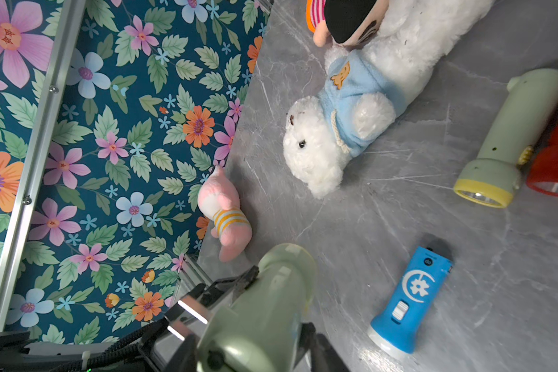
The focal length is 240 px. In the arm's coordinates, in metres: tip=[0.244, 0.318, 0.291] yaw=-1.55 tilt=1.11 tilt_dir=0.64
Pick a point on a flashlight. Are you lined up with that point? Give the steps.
Flashlight: at (259, 329)
Going straight down, the gripper lands at: (447, 320)
Gap right in the picture ≈ 0.001 m
Gap up in the picture ≈ 0.006 m (as if seen from straight overhead; perspective puts the point's pixel below the landing spot)
Picture right, in the arm's axes = (cos(yaw), sin(yaw)) = (cos(-1.55), sin(-1.55)) = (0.021, -1.000)
Picture up, in the arm's axes = (-sin(yaw), cos(yaw)) = (1.000, 0.021)
Move = gap right * picture right + gap up * picture up = 0.001 * (0.021, -1.000) + 0.006 * (1.000, 0.021) = (0.006, -0.001) m
Target = tip + move = (0.244, 0.318) + (0.006, -0.001) = (0.250, 0.317) m
Length of the move = sqrt(0.006^2 + (-0.001)^2) = 0.006 m
Lined up (within 0.02 m)? 0.006 < 0.02, so yes
